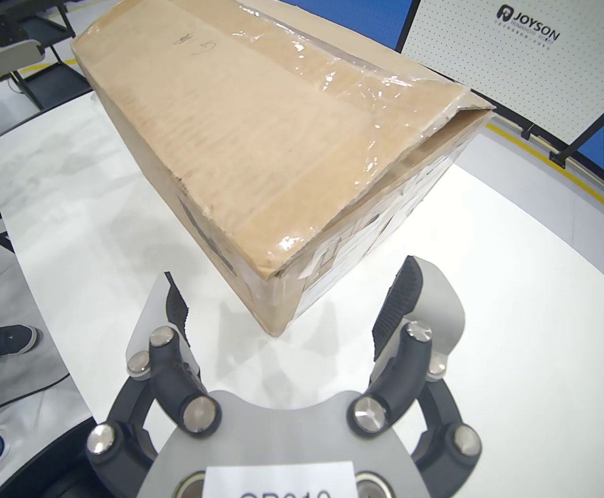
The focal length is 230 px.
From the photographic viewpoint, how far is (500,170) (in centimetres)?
127.6

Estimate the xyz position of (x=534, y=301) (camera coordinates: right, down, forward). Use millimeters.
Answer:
(318, 60, 274)

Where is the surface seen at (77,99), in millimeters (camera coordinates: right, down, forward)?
(-417, -307, 410)

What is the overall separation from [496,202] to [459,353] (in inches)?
10.62

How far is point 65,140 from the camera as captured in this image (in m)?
0.36

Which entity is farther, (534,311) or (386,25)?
(386,25)

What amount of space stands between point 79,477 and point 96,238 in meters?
0.50

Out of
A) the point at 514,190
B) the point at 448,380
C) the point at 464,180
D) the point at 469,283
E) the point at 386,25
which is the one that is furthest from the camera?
the point at 386,25

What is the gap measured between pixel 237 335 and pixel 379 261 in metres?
0.19

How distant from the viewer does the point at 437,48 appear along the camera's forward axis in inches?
59.79

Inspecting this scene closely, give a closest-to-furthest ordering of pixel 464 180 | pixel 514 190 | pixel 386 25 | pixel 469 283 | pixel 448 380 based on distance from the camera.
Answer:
pixel 448 380, pixel 469 283, pixel 464 180, pixel 514 190, pixel 386 25

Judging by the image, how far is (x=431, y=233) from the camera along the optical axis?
0.31 meters

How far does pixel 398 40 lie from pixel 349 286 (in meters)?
2.34

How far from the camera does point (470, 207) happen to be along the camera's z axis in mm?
339

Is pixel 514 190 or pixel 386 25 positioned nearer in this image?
pixel 514 190

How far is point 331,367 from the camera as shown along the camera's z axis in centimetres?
23.0

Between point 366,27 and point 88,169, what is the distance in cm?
238.3

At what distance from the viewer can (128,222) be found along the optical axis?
29.1cm

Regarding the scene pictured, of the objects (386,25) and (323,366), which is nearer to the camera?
(323,366)

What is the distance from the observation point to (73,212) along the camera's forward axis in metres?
0.29

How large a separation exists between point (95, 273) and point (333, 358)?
281 mm

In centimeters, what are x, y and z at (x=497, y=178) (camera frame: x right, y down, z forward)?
(120.6, -44.1, 123.4)

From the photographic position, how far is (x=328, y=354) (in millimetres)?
235
